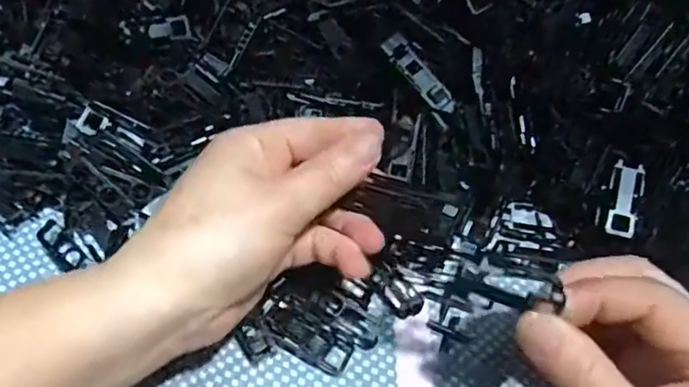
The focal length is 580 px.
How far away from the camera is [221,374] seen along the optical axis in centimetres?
27.2

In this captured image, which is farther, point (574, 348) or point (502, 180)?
point (502, 180)

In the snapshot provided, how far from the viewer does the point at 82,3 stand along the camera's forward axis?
32.2cm

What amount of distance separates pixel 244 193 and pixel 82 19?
18.9cm

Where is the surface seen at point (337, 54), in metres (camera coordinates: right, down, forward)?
(-0.004, -0.082, 0.341)

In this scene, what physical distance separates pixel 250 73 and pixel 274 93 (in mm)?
18

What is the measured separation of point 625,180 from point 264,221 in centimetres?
20.0

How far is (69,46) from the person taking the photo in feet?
1.07

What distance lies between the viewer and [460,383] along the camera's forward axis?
27.9cm

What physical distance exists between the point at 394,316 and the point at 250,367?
0.249ft

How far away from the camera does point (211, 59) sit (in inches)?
13.10

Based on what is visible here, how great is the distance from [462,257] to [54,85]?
0.806 feet

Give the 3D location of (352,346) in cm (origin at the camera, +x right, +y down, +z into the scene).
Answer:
(0.4, 7.6, 28.5)

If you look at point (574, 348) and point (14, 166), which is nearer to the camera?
point (574, 348)

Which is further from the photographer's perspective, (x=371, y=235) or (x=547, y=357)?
(x=371, y=235)

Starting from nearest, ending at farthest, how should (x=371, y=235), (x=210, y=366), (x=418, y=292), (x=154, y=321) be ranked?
(x=154, y=321) < (x=371, y=235) < (x=210, y=366) < (x=418, y=292)

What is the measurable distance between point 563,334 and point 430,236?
0.12 meters

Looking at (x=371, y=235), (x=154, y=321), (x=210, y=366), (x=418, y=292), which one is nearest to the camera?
(x=154, y=321)

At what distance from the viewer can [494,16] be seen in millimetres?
321

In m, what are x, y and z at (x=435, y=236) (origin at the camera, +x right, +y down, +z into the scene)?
(0.049, 0.024, 0.315)

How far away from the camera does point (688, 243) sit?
0.30 m

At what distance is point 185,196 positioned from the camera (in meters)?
0.20

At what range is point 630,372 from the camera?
0.23 metres
